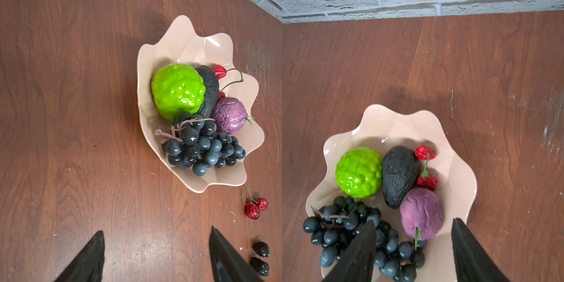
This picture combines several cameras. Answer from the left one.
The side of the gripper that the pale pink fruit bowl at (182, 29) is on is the right.
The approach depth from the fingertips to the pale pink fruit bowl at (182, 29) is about 9.7 inches.
